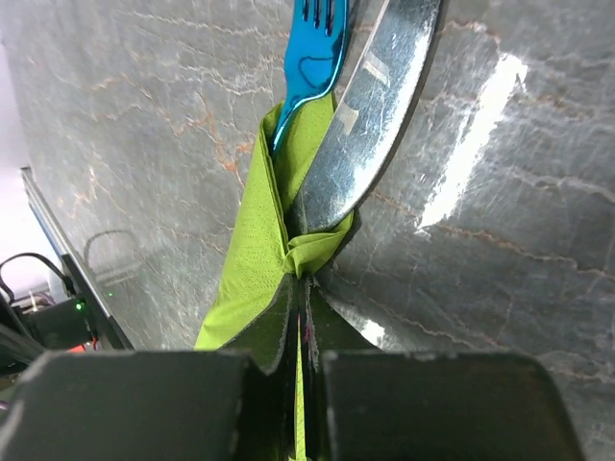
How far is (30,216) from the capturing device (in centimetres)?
69.2

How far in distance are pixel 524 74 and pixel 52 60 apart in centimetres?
38.3

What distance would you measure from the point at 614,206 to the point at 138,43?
22.2 centimetres

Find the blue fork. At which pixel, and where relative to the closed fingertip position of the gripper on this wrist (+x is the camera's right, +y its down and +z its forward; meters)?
(312, 48), offset (0.004, -0.077, -0.034)

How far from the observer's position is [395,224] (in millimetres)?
116

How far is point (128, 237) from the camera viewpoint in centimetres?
31.0

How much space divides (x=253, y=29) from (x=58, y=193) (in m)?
0.45

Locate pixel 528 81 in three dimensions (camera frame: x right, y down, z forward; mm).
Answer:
(48, -32, 80)

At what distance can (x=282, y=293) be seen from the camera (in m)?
0.12

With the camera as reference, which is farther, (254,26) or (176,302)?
(176,302)

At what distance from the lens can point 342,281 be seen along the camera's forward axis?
0.14 metres

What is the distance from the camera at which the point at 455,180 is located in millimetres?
98

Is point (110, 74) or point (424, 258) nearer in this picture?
point (424, 258)

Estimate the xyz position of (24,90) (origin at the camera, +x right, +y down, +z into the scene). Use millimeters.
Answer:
(-334, -167, 442)

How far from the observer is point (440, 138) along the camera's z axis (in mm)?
98

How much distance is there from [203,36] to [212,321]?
0.13 m

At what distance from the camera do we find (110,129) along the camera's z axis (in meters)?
0.27

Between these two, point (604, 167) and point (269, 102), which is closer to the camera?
point (604, 167)
